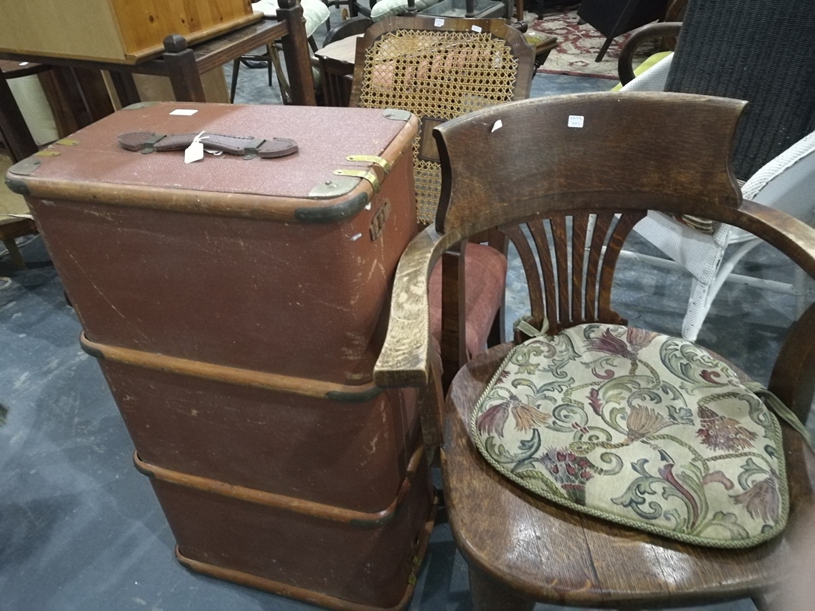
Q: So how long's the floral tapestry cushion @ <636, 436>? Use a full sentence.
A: The longest measurement of the floral tapestry cushion @ <636, 436> is around 41.9 centimeters.
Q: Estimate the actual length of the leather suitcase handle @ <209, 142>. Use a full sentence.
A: The physical length of the leather suitcase handle @ <209, 142> comes to roughly 23.1 centimeters.
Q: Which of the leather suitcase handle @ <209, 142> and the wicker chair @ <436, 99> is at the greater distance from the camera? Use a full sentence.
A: Between the leather suitcase handle @ <209, 142> and the wicker chair @ <436, 99>, the greater distance from the camera belongs to the wicker chair.
